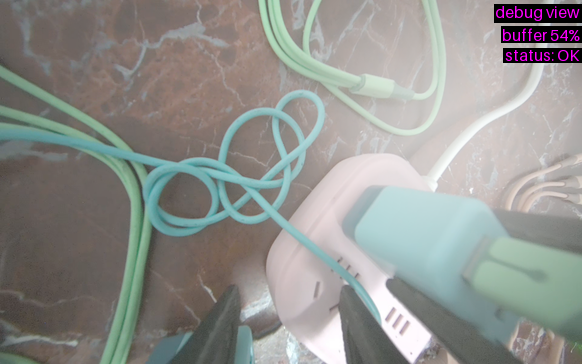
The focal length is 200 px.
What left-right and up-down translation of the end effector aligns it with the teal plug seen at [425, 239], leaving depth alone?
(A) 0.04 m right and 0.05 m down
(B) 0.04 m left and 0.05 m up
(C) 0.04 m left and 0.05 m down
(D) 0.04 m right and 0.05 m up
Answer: (D)
